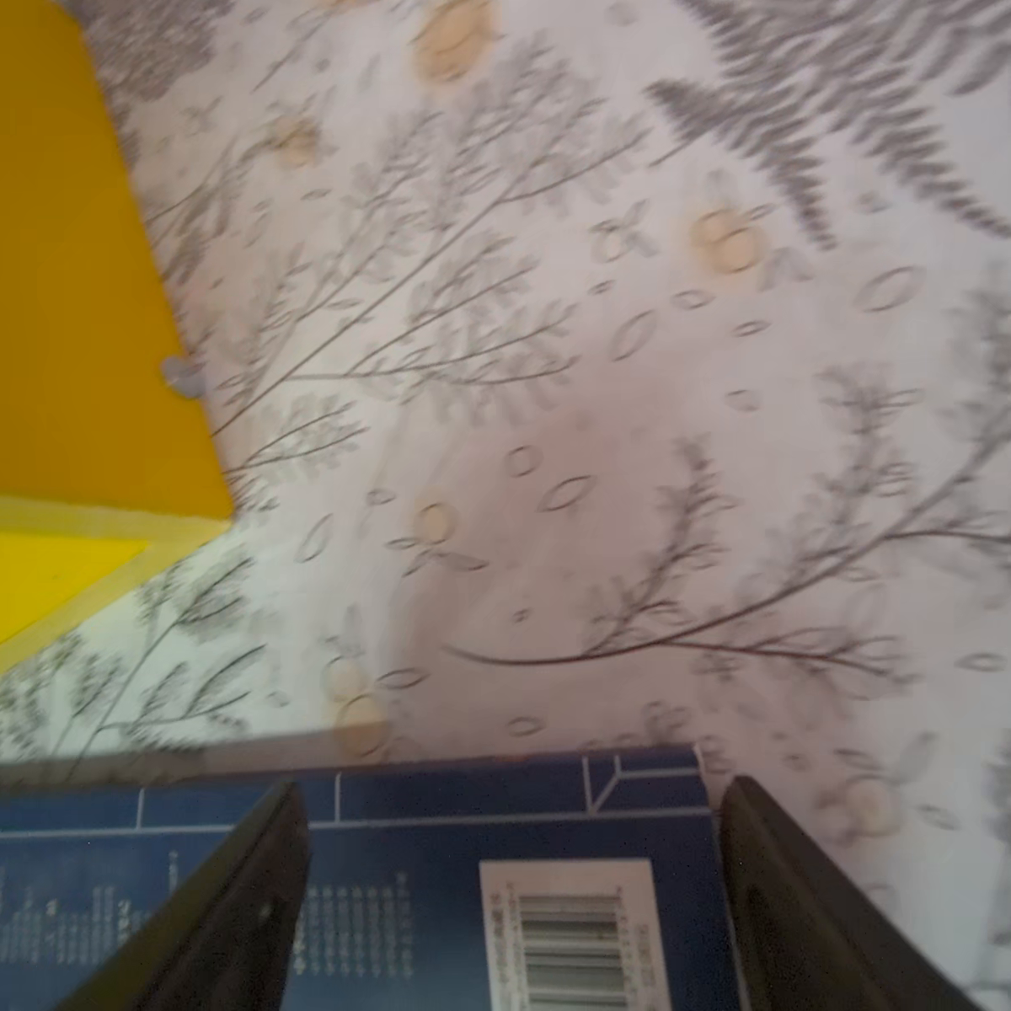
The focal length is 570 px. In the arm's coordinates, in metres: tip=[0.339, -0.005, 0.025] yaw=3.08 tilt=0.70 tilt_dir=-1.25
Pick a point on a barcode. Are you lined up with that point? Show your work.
Barcode: pixel (575, 977)
Spot straight below the gripper: (514, 808)
Error right in the picture ≈ 0.010 m
Error up in the picture ≈ -0.022 m
Picture right, in the arm's axes = (cos(yaw), sin(yaw)) = (cos(3.08), sin(3.08)) = (-0.998, 0.062)
Picture up, in the arm's axes = (-sin(yaw), cos(yaw)) = (-0.062, -0.998)
Move = error right · picture right + error up · picture up = 0.010 · (-0.998, 0.062) + (-0.022) · (-0.062, -0.998) = (-0.009, 0.023) m
New position = tip + move = (0.339, -0.005) + (-0.009, 0.023) = (0.330, 0.018) m
Distance to move = √((-0.009)² + 0.023²) = 0.025 m
Lined up (within 0.02 m)? 0.025 ≥ 0.02, so no
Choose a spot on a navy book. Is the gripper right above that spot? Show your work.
Navy book: pixel (514, 886)
Spot straight below the gripper: (514, 808)
Error right in the picture ≈ 0.001 m
Error up in the picture ≈ -0.011 m
Picture right, in the arm's axes = (cos(yaw), sin(yaw)) = (cos(3.08), sin(3.08)) = (-0.998, 0.062)
Picture up, in the arm's axes = (-sin(yaw), cos(yaw)) = (-0.062, -0.998)
Move = error right · picture right + error up · picture up = 0.001 · (-0.998, 0.062) + (-0.011) · (-0.062, -0.998) = (0.000, 0.011) m
New position = tip + move = (0.339, -0.005) + (0.000, 0.011) = (0.339, 0.006) m
Distance to move = √(0.000² + 0.011²) = 0.011 m
Lined up (within 0.02 m)? 0.011 < 0.02, so yes
